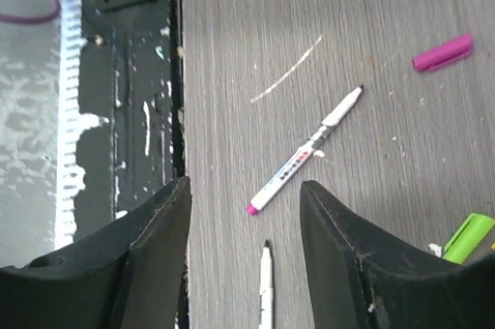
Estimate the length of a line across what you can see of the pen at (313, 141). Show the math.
Actual size: about 13.1 cm
Edges: (249, 214), (362, 87)
Apparent size = sqrt((362 - 249)^2 + (214 - 87)^2) = 170 px
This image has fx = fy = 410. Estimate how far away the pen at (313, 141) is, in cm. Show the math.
Distance = focal length * actual size / apparent size = 410 * 13.1 / 170 = 31.6 cm
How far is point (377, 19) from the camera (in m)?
0.321
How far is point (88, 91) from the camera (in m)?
0.397
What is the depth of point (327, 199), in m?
0.119
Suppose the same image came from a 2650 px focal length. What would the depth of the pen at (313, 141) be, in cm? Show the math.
Distance = focal length * actual size / apparent size = 2650 * 13.1 / 170 = 204.2 cm
